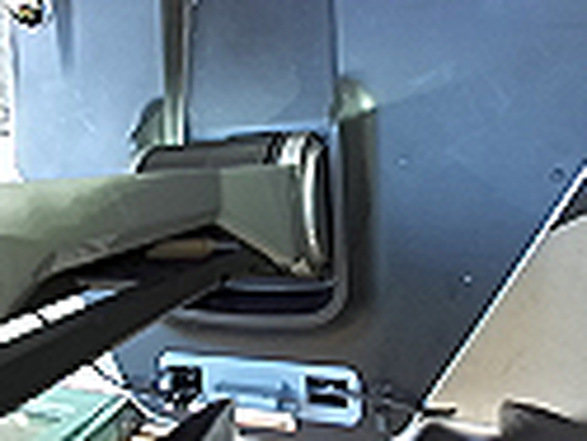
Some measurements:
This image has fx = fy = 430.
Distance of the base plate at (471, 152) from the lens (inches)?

Close to 14.3 inches.

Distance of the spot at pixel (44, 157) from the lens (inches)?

Close to 22.6 inches.

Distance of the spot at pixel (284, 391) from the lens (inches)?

Close to 17.4 inches.

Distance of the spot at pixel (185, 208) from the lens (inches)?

Close to 8.9 inches.

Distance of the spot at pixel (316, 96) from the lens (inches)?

Close to 16.7 inches.

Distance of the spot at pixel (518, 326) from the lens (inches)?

Close to 24.6 inches.

